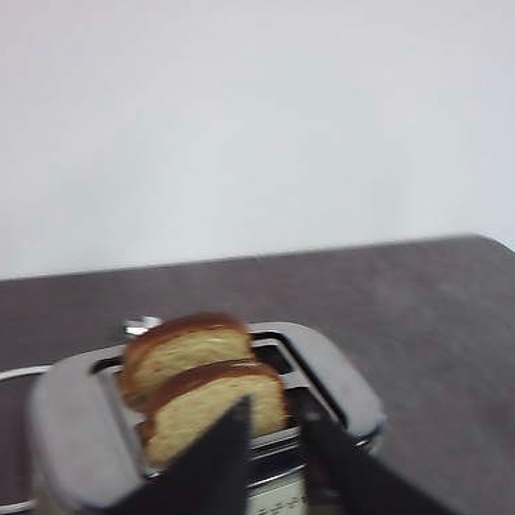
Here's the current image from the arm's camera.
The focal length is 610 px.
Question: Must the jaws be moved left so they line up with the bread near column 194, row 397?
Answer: yep

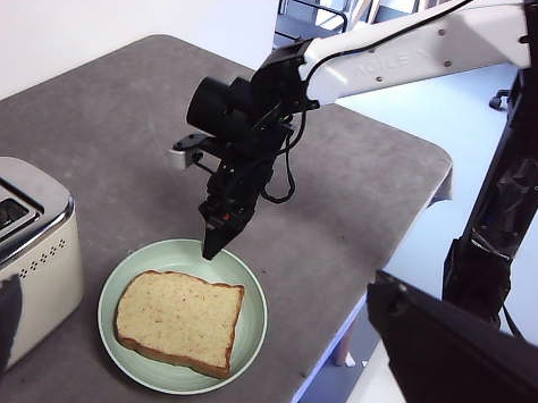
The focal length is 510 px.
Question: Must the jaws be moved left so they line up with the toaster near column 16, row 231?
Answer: yep

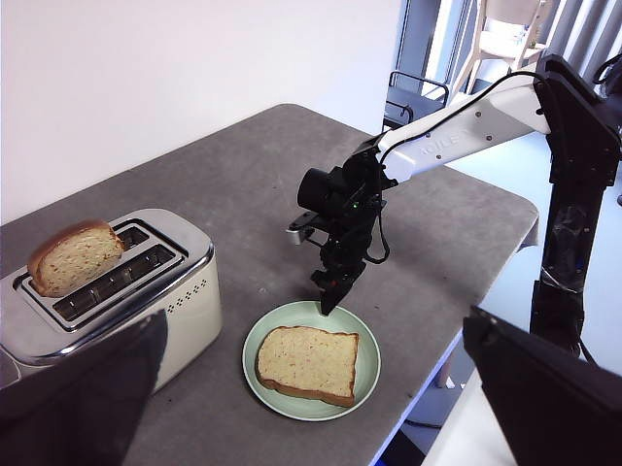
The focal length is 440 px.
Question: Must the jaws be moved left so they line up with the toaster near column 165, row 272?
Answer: yep

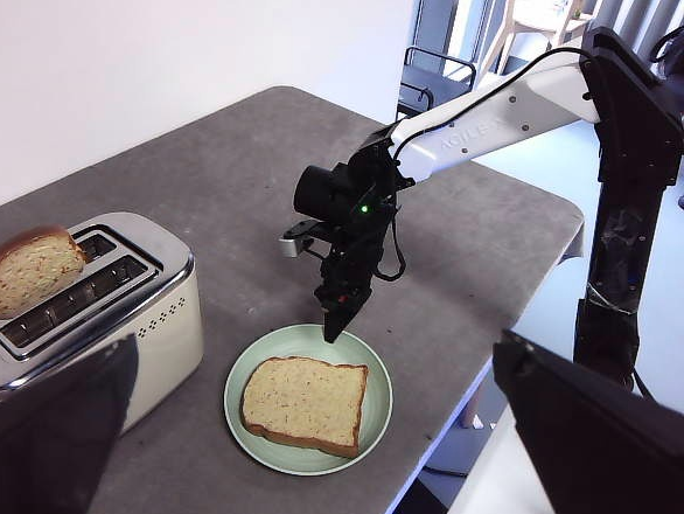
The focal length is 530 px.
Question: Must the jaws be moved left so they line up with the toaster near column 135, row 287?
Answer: yep

